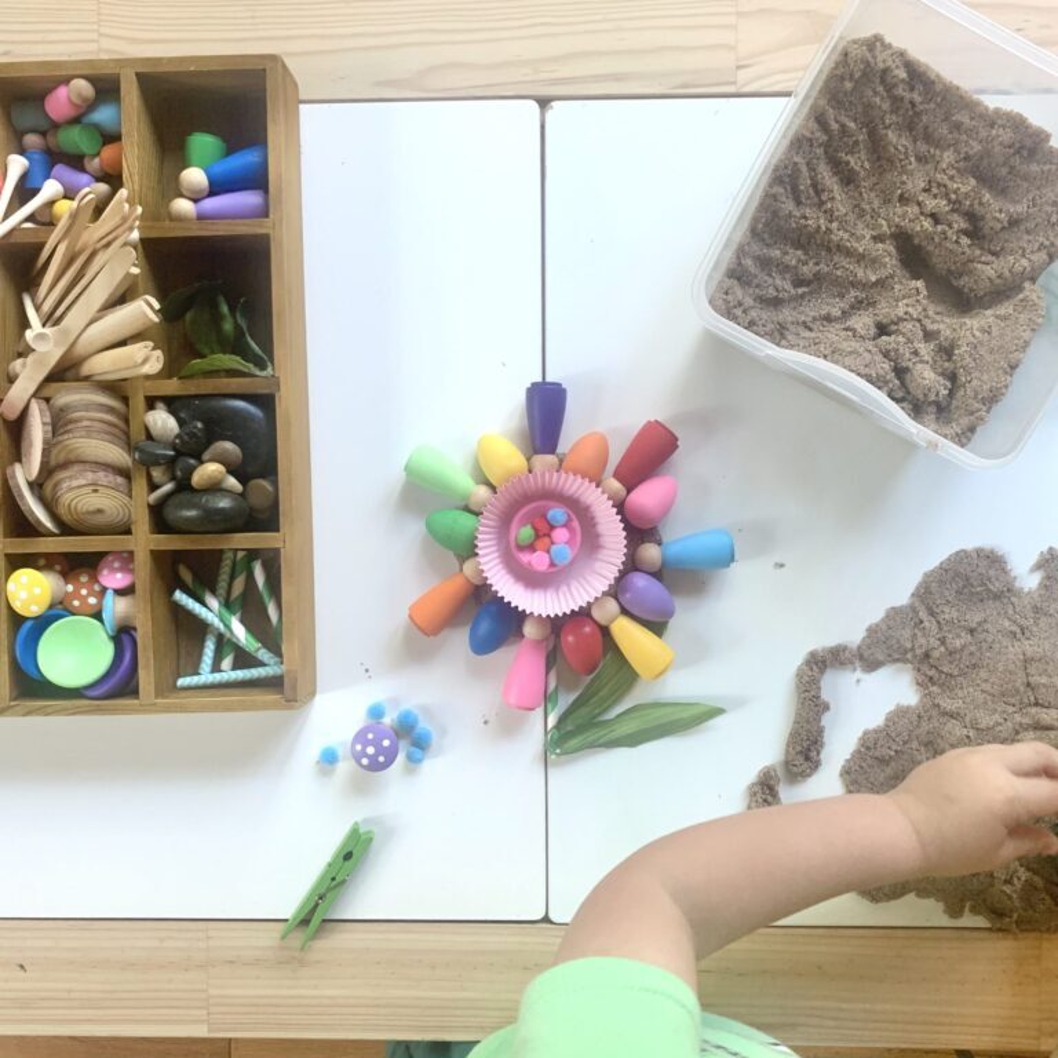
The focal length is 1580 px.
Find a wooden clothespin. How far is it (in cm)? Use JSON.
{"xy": [329, 882], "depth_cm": 84.2}
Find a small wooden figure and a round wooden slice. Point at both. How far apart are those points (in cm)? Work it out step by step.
Small wooden figure: at (227, 174), depth ≈ 82.4 cm
Round wooden slice: at (36, 440), depth ≈ 80.2 cm
Offset across the image ≈ 16.8 cm
Depth offset = 82.4 - 80.2 = 2.2 cm
Total distance = sqrt(offset across the image^2 + depth offset^2) = sqrt(16.8^2 + 2.2^2) = 16.9 cm
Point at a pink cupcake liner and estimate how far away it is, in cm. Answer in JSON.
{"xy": [582, 565], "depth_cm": 84.3}
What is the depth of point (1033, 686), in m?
0.83
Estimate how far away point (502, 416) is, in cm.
85.7
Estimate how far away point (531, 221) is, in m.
0.85
